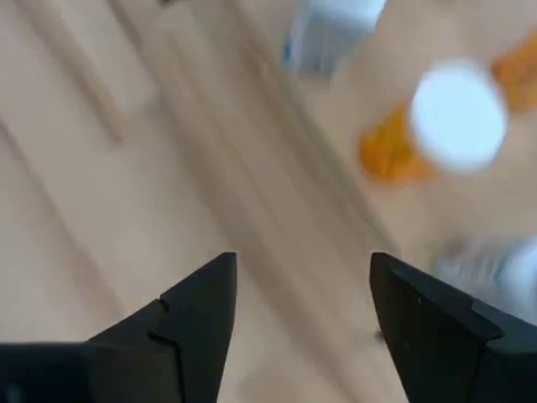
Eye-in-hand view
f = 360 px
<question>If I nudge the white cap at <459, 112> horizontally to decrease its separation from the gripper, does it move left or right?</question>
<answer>left</answer>
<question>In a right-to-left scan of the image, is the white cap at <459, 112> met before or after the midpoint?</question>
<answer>before</answer>
